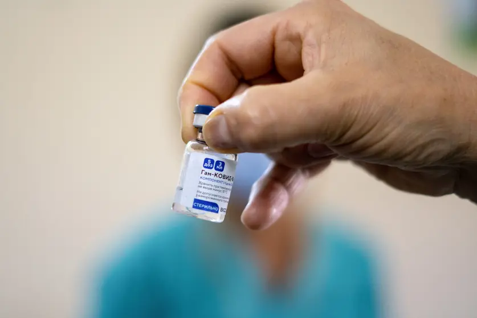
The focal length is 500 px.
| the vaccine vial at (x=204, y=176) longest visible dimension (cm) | 3.9 |
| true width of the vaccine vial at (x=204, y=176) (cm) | 1.9 |
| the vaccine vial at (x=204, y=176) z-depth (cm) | 17.0 |
